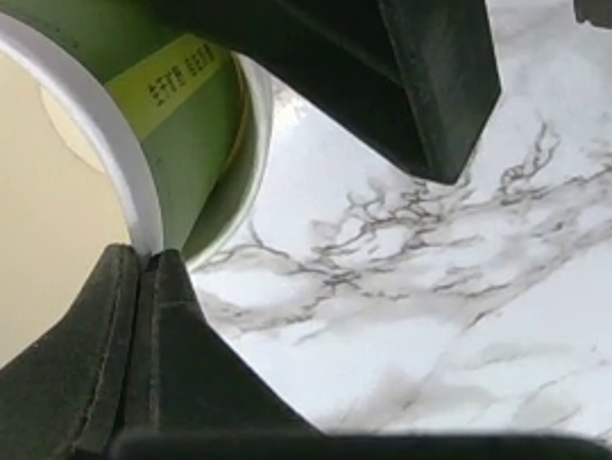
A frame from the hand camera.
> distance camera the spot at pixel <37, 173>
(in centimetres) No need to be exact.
20 centimetres.
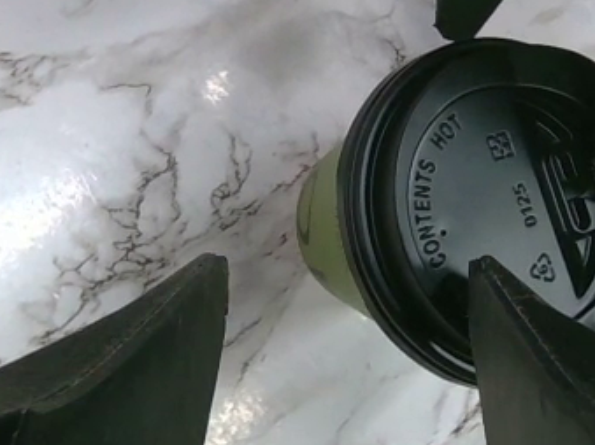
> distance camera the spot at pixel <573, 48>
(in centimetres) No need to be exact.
30 centimetres.
